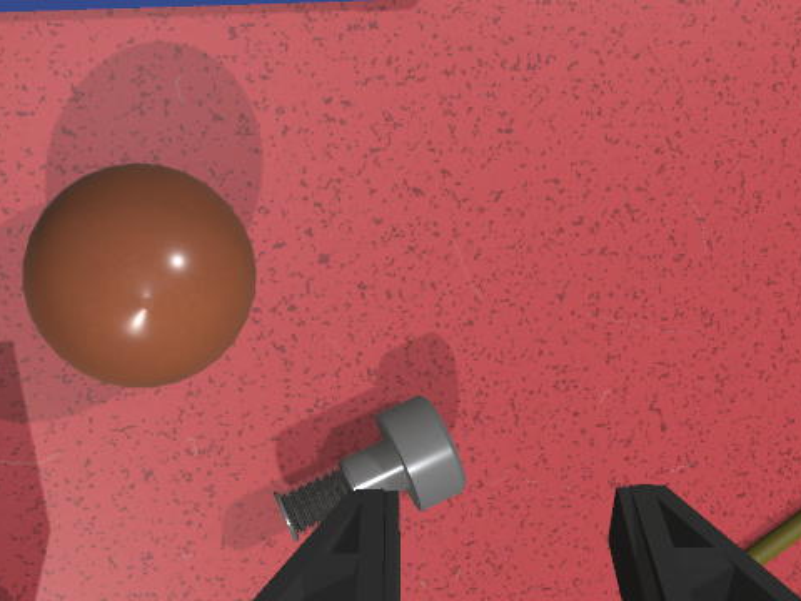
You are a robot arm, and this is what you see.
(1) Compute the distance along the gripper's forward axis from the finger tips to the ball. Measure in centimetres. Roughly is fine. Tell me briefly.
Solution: The ball: 6 centimetres.
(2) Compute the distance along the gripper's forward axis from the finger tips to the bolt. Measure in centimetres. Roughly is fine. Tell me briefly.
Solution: The bolt: 7 centimetres.
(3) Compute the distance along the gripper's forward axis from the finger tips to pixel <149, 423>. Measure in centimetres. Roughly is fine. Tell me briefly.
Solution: Pixel <149, 423>: 8 centimetres.
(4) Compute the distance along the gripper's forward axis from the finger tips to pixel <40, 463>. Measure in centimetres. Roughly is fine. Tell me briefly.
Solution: Pixel <40, 463>: 7 centimetres.
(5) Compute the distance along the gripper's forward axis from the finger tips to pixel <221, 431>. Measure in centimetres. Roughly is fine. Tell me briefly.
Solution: Pixel <221, 431>: 8 centimetres.
